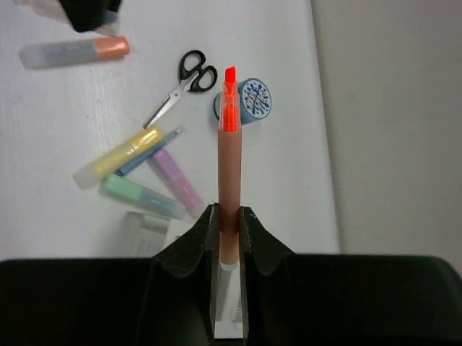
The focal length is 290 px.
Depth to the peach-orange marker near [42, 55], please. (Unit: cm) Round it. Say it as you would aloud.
thirty-two centimetres

